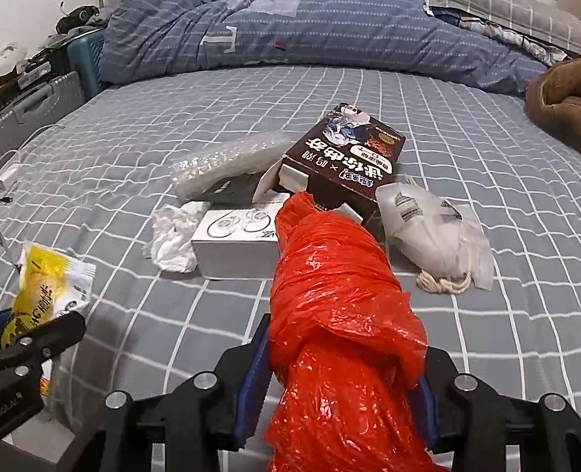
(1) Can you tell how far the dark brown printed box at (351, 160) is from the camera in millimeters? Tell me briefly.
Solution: The depth is 270 mm.
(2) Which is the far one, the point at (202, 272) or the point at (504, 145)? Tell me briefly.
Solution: The point at (504, 145) is deeper.
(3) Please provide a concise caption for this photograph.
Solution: A robotic gripper is positioned before an assortment of packaging and household items.
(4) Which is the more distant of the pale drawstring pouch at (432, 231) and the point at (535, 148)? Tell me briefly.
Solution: The more distant is the point at (535, 148).
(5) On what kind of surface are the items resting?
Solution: The items are resting on a bed covered with grey fabric bearing a pale grid pattern.
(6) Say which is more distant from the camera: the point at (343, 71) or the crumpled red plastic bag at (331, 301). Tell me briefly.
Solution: My answer is the point at (343, 71).
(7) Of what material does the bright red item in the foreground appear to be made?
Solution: Thin, crinkled plastic
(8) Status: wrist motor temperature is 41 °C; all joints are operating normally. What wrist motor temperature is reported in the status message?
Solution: 41 °C
